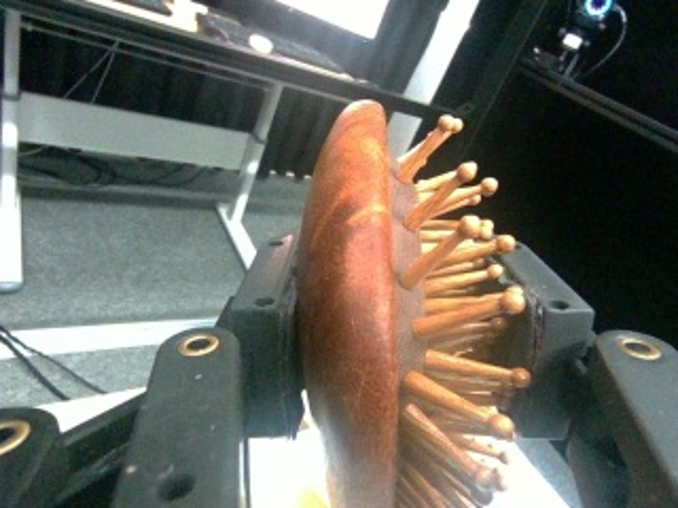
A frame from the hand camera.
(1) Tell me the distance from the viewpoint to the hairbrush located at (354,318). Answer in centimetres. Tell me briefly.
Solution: The z-distance from the camera to the hairbrush located at (354,318) is 7.0cm.
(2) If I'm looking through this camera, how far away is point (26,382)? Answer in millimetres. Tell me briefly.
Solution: From the lens, point (26,382) is about 1039mm away.
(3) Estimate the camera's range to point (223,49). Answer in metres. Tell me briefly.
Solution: Point (223,49) has a depth from the camera of 0.936m.
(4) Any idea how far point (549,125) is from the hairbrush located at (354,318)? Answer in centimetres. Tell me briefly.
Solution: The distance from point (549,125) to the hairbrush located at (354,318) is 131.2cm.
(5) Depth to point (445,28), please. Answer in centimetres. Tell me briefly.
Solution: In this image, the depth of point (445,28) is roughly 201.3cm.
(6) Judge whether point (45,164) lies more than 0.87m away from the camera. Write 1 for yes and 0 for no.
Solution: 1
